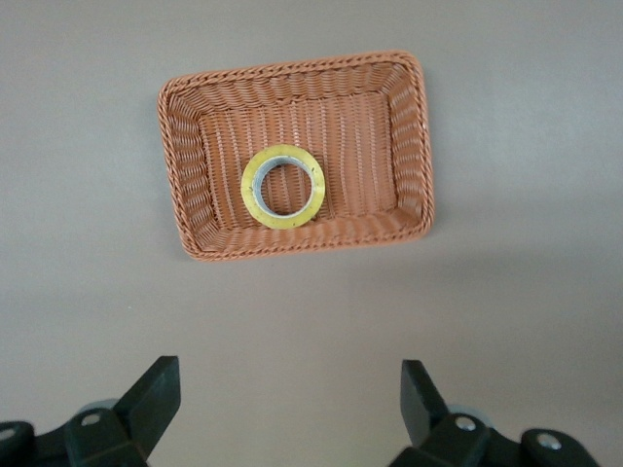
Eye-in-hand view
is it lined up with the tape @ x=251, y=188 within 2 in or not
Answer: no
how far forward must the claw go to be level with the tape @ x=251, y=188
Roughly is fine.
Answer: 0.35 m
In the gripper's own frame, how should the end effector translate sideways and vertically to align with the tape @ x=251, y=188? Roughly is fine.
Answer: left 0.07 m, then up 0.10 m
